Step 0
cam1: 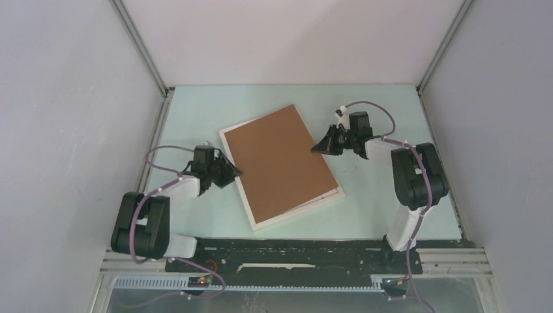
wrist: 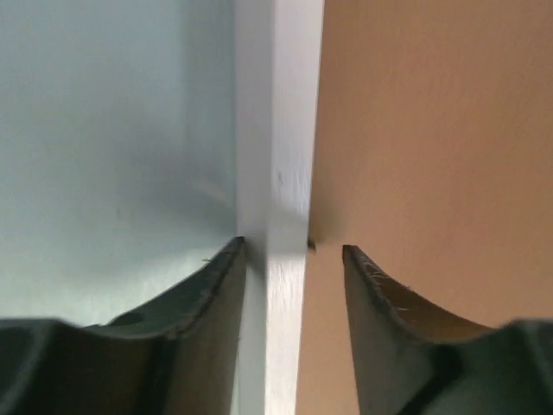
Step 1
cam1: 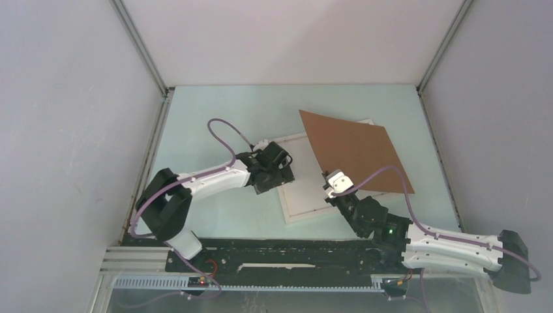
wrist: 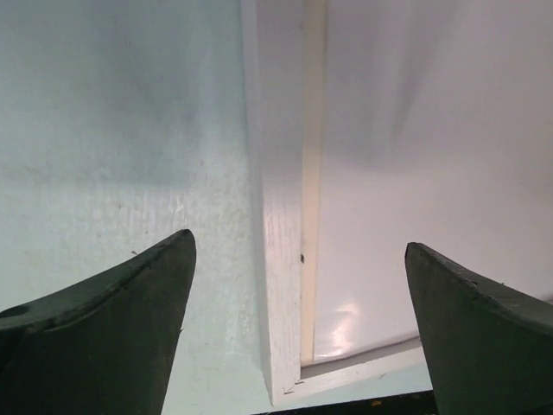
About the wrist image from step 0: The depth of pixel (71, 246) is 12.3cm.
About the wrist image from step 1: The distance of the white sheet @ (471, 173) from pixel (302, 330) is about 14.0cm.
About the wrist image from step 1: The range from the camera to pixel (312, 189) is 18.2cm.
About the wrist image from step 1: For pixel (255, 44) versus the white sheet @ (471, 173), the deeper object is the white sheet @ (471, 173).
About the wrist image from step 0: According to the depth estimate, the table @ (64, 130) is 11.1cm from the camera.
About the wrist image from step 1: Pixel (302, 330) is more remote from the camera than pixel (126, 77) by 8.8cm.
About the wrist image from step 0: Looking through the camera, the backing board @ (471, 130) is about 17.6cm away.
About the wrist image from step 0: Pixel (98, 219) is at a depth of 12.5cm.
